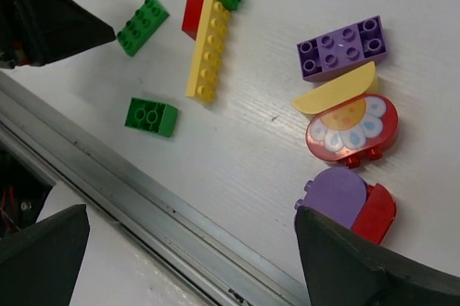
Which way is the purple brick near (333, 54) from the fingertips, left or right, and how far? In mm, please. right by 103
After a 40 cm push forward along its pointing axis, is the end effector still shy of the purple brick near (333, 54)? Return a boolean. False
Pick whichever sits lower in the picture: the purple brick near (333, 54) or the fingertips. The fingertips
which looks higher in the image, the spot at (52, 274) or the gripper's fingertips The gripper's fingertips
